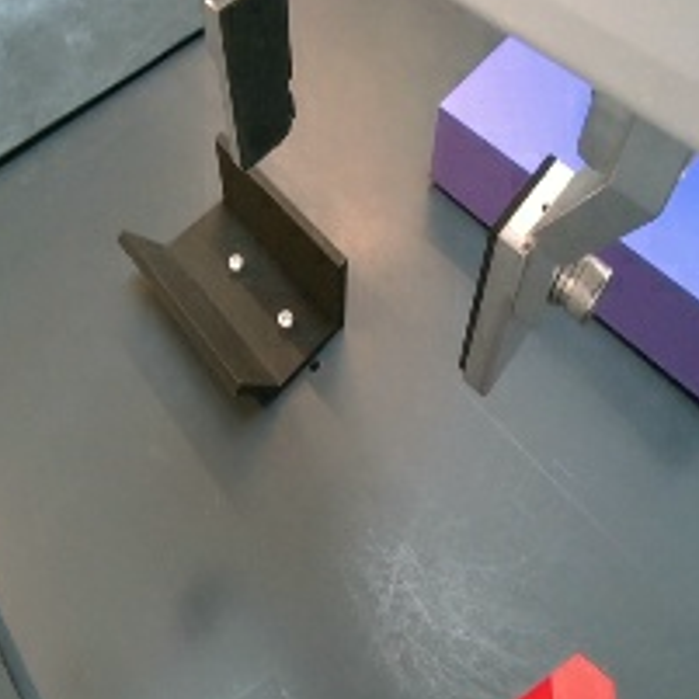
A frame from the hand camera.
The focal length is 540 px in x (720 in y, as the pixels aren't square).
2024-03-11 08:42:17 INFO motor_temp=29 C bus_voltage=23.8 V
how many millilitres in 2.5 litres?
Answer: 2500 mL
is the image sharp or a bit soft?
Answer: It's a bit soft and low-res, though the main shapes are still clear.
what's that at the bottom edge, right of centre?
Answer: It's part of a bright red object, mostly cut off by the frame.
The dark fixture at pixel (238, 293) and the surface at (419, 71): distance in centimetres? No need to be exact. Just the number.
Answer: 24
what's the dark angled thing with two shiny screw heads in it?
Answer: It's a dark channel-shaped bracket or fixture with flared sides, fixed to the table.
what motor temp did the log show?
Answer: 29 C
